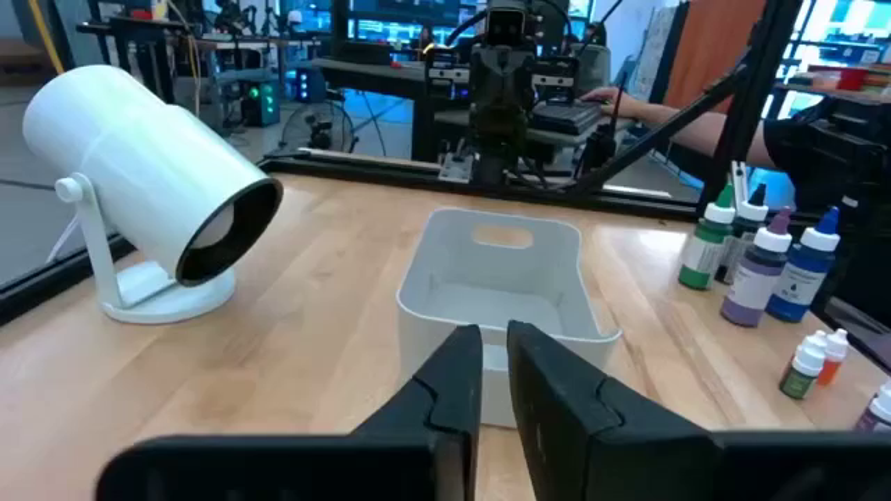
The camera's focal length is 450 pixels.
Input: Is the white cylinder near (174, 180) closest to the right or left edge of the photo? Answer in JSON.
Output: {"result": "left"}
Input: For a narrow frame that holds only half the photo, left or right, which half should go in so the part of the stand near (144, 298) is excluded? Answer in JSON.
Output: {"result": "right"}
